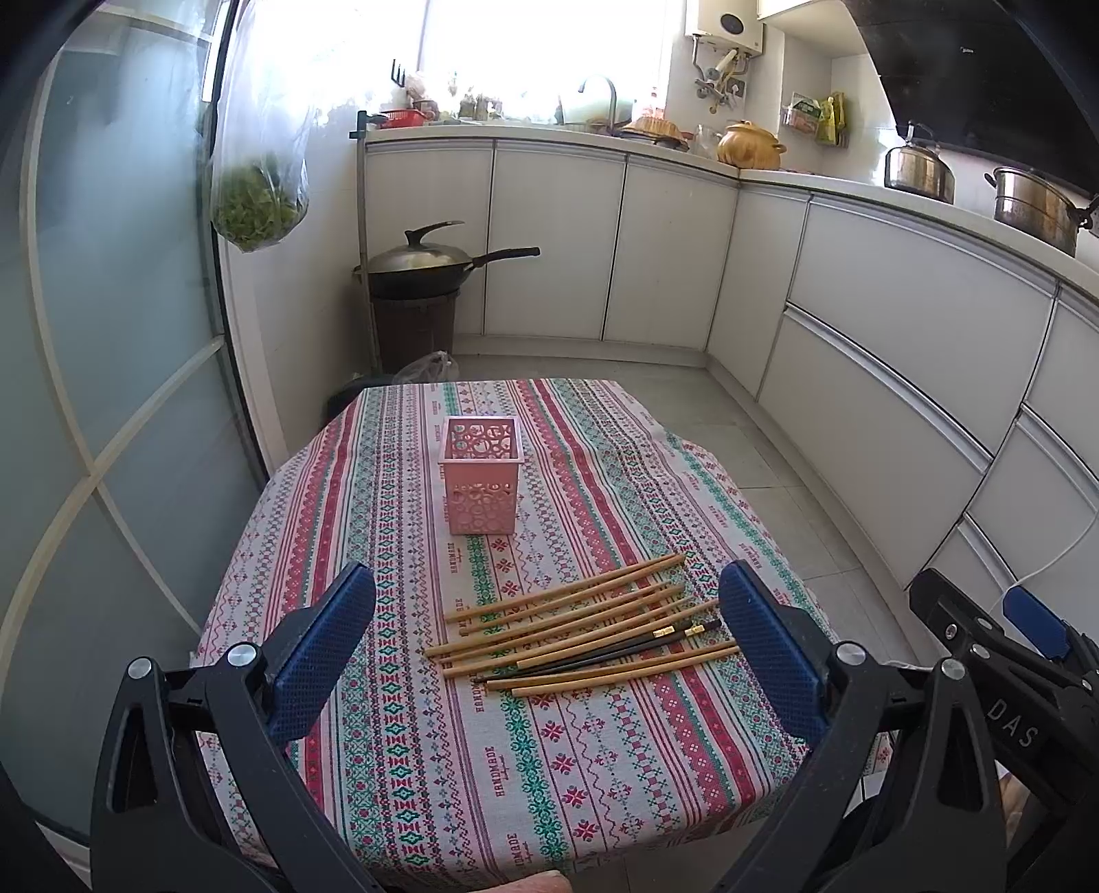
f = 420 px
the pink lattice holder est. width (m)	0.068
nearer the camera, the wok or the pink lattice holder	pink lattice holder
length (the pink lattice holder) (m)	0.120
